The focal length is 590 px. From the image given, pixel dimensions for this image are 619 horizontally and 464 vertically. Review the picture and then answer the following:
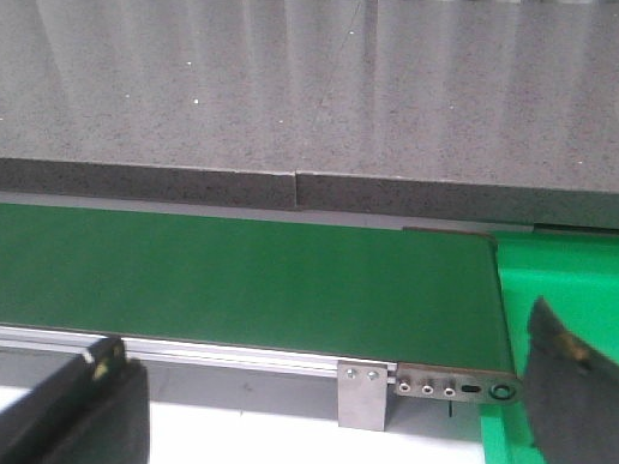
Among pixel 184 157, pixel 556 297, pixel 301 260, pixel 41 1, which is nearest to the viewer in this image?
pixel 301 260

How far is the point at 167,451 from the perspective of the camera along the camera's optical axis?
16.81 inches

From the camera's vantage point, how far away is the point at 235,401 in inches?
18.09

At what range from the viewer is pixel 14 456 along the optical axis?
0.249ft

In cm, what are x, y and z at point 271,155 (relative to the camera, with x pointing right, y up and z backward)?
(-3.7, 7.6, -58.0)

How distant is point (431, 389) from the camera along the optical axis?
15.41 inches

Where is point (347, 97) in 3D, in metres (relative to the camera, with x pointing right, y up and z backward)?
(0.045, 0.160, -0.695)

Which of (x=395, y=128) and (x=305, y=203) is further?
(x=395, y=128)

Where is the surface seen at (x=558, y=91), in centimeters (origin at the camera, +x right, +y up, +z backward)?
(29.4, 16.6, -69.3)

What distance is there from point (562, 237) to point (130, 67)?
0.576 metres

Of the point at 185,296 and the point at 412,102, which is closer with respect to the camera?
the point at 185,296

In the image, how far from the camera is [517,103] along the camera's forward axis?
66.9 cm

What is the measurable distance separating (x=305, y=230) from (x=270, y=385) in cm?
13.1

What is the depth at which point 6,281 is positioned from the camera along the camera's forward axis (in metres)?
0.471

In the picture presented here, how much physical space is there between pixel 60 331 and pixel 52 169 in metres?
0.220

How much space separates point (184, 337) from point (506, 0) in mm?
900

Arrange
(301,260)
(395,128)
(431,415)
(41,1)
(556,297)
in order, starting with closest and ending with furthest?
(431,415) < (301,260) < (556,297) < (395,128) < (41,1)

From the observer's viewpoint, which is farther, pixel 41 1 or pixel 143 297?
pixel 41 1

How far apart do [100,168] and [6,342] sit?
0.201 metres

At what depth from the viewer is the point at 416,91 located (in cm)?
70.5

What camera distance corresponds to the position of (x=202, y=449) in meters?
0.427

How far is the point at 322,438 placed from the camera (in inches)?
16.98

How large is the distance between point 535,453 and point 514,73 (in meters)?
0.499
